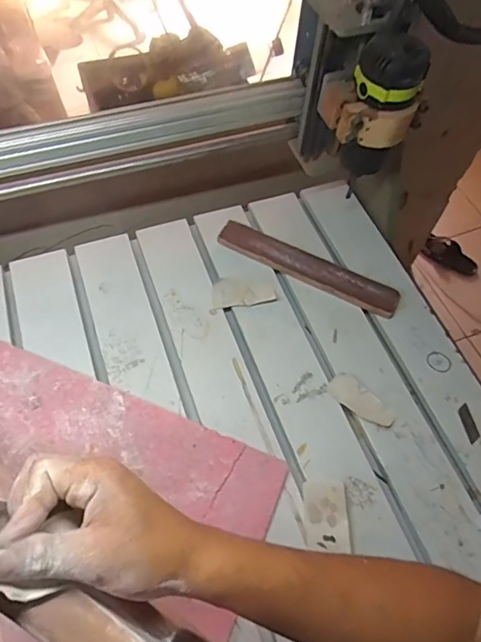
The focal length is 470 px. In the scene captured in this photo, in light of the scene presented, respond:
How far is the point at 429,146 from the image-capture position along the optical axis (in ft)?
4.36

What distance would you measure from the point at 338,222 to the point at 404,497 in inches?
17.37

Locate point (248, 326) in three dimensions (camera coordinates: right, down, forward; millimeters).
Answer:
(13, 9, 717)

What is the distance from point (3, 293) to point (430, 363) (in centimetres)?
65.5

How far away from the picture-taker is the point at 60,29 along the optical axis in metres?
2.36

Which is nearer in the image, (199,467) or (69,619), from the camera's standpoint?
(69,619)

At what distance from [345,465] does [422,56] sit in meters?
0.51

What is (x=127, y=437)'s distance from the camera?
0.62m

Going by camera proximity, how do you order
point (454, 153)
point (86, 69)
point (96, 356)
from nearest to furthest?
point (96, 356) < point (86, 69) < point (454, 153)

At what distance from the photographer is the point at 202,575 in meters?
0.29

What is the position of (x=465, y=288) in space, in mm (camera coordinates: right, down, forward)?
(801, -114, 1683)

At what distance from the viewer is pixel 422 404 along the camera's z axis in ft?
2.20

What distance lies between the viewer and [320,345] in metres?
0.71

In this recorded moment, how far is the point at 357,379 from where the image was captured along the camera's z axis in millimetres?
679

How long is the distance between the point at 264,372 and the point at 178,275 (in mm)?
215

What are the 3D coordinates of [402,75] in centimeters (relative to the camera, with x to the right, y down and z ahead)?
(18.8, -28.6, 55.1)

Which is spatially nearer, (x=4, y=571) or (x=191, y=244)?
(x=4, y=571)

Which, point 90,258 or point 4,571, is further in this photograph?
point 90,258

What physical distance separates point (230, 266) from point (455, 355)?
0.37m

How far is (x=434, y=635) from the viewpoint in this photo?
1.045ft

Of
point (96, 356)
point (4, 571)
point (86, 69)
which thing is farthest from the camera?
point (86, 69)

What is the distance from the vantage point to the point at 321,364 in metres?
0.70

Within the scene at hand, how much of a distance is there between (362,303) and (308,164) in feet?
0.76
